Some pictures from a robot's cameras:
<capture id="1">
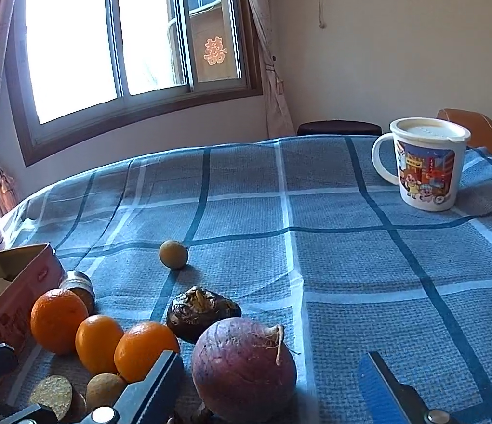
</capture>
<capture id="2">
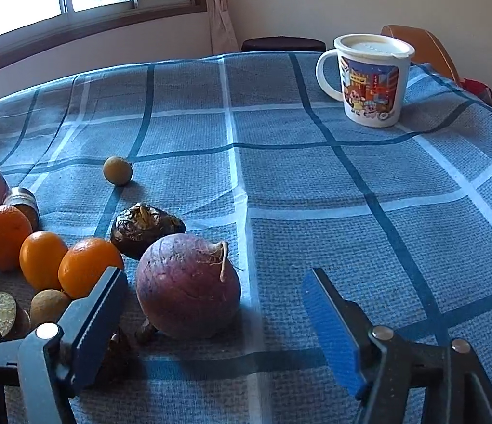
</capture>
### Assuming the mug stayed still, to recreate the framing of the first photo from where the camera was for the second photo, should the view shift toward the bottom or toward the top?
toward the top

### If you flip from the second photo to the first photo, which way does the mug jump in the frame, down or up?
down

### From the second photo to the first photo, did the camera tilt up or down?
up

